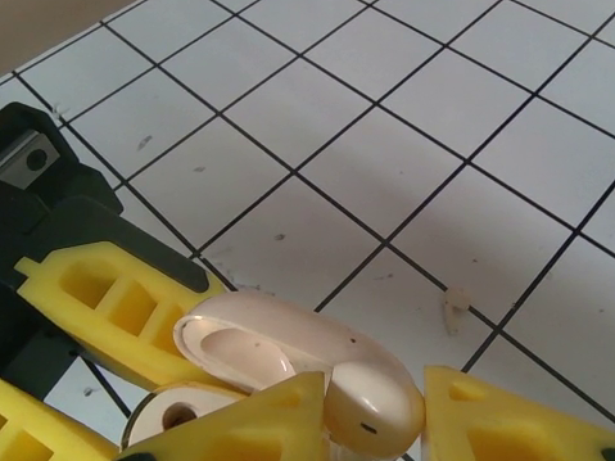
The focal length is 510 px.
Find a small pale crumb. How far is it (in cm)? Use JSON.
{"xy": [457, 299], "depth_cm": 34.6}
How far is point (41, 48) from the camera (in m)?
0.534
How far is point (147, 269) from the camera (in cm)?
11.7
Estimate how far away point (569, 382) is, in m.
0.317
